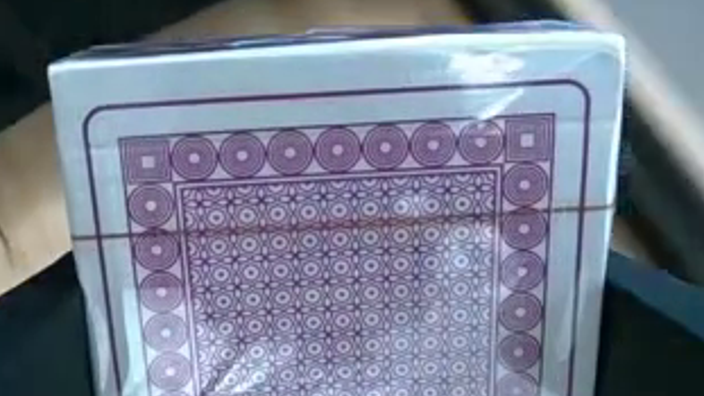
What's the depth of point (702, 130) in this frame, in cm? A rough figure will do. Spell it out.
twenty-three centimetres

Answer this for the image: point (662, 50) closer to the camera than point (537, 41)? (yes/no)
no

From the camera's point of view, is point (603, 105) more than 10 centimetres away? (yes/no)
no

